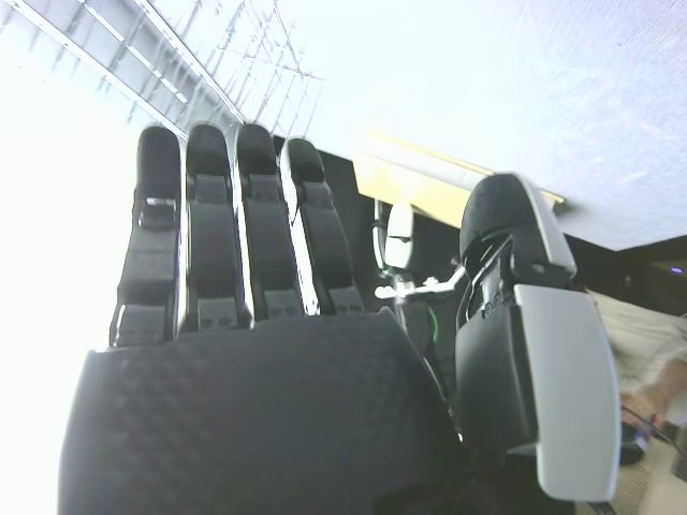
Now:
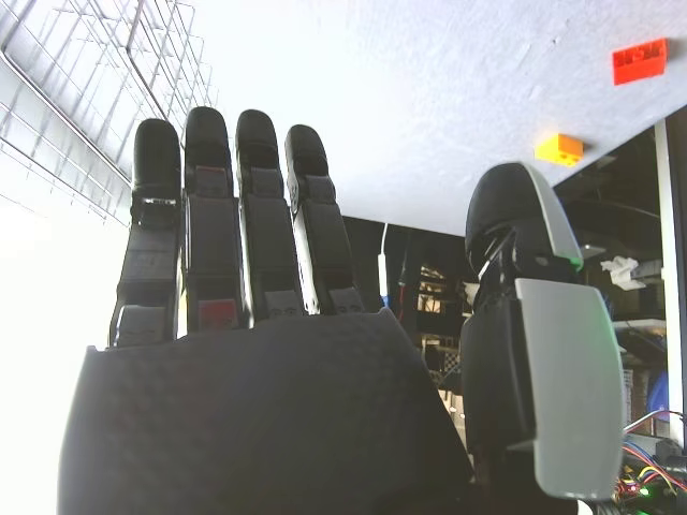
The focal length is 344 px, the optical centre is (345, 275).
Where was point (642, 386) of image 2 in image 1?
out of view
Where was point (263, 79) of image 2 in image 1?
out of view
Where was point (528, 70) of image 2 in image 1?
out of view
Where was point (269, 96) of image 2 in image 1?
[364, 23]
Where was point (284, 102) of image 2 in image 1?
[384, 34]
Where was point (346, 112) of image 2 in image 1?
[470, 55]
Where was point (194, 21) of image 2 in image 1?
out of view
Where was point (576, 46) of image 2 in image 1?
out of view
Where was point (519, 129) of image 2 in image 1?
out of view
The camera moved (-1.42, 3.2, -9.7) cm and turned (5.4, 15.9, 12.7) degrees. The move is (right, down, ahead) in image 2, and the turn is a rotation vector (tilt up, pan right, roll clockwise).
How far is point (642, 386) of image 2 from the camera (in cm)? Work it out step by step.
Match in image 1: out of view, so can't triangulate
Depth by eye: about 163.7 cm
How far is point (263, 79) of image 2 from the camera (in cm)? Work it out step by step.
Match in image 1: out of view, so can't triangulate
Depth by eye: about 31.4 cm
